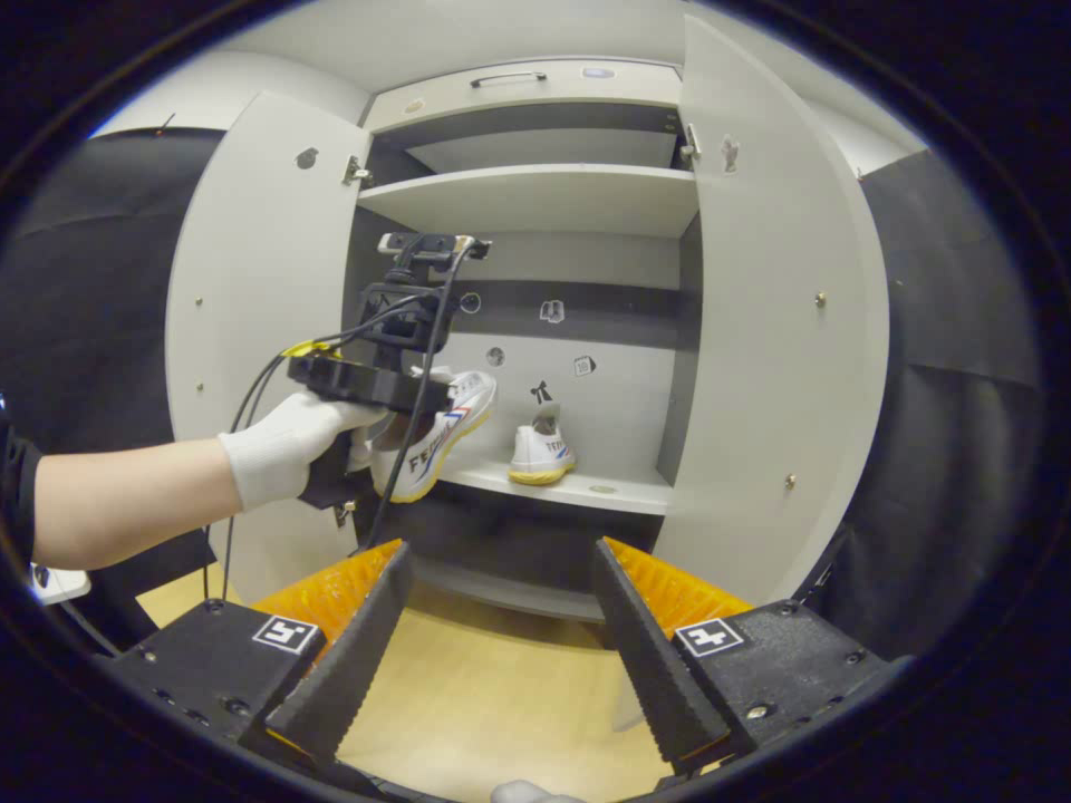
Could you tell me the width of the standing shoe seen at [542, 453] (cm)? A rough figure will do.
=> 7
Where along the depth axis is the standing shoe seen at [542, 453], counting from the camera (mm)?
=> 435
